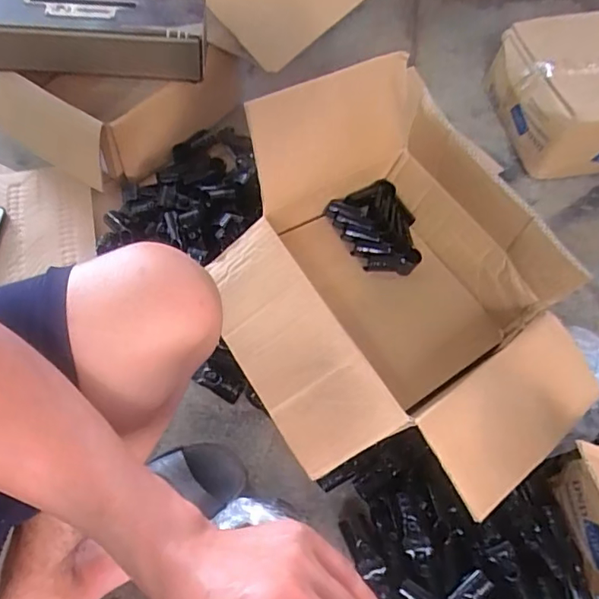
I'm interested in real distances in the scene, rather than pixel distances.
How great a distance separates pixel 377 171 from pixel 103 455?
629mm

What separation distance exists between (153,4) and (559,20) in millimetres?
832

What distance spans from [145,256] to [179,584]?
237 mm

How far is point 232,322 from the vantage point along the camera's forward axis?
26.23 inches

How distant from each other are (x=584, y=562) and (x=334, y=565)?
0.510m

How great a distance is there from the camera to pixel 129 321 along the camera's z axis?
15.00 inches

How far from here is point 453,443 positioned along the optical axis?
626mm

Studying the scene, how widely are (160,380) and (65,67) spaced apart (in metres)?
0.725

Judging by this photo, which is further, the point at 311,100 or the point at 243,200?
the point at 243,200

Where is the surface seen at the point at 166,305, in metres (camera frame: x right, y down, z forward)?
(-0.102, 0.004, 0.390)

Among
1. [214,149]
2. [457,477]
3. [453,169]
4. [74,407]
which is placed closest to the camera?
[74,407]

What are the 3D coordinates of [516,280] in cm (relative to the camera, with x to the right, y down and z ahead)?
(30.4, -2.7, 78.6)

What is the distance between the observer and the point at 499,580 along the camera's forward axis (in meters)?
0.657

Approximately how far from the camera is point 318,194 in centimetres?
76.0

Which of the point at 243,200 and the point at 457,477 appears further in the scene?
the point at 243,200

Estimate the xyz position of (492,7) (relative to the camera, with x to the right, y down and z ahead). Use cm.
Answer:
(47.6, -72.7, 139.3)

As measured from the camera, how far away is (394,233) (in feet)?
2.660

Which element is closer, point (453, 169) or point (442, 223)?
point (453, 169)

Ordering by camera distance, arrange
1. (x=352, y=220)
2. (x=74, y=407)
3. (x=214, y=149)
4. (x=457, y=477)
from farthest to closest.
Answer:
(x=214, y=149), (x=352, y=220), (x=457, y=477), (x=74, y=407)

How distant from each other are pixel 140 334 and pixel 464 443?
422mm

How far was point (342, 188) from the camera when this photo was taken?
0.804 m

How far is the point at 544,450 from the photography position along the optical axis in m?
0.676

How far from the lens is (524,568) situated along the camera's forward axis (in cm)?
66.2
